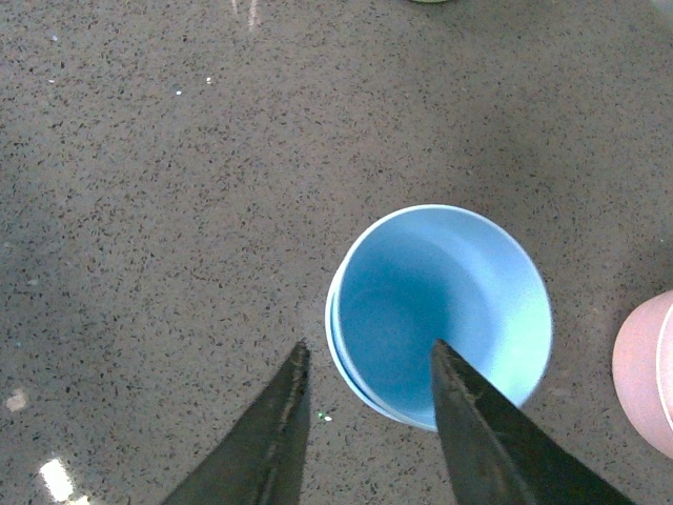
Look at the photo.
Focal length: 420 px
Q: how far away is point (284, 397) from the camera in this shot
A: 7.7 cm.
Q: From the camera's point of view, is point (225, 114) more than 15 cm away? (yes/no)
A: Yes.
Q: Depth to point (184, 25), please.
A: 25.8 cm.
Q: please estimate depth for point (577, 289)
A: 26.1 cm.
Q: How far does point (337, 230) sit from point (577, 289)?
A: 15.6 cm.
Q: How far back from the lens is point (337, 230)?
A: 24.5 cm.
